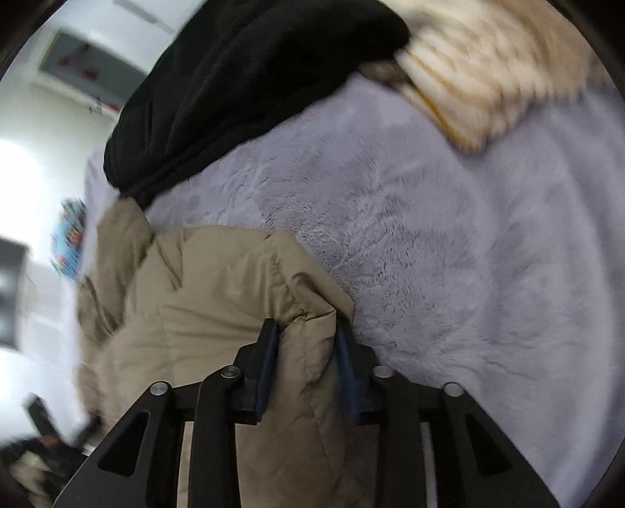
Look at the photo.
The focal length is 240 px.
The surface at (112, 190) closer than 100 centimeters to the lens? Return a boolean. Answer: true
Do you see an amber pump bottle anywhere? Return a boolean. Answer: false
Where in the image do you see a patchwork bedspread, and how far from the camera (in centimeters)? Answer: The camera can't see the patchwork bedspread from here.
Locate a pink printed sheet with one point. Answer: There isn't a pink printed sheet in this view.
